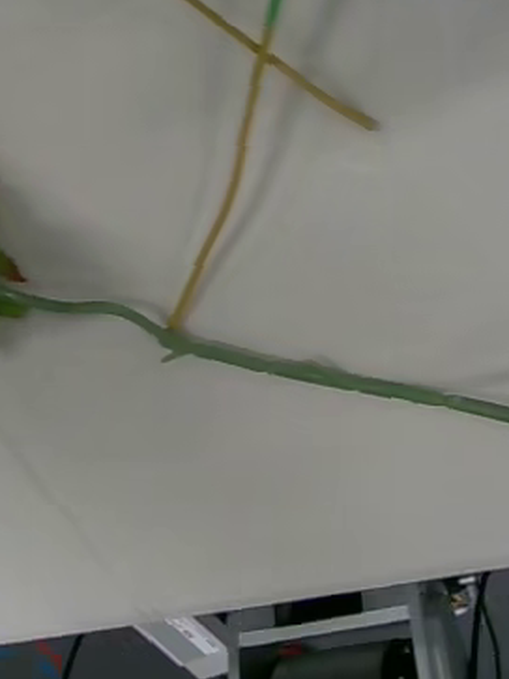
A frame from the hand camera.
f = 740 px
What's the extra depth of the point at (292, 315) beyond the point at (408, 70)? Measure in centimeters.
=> ~5.7 centimeters
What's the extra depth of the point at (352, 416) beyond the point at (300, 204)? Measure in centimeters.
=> ~4.7 centimeters
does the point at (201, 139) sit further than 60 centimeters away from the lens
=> nope
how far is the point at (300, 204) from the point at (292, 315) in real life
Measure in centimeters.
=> ~4.5 centimeters
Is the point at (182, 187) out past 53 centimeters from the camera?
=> nope
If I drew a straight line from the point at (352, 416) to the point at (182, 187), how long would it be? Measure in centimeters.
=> ~11.2 centimeters
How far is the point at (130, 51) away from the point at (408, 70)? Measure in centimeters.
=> ~8.8 centimeters
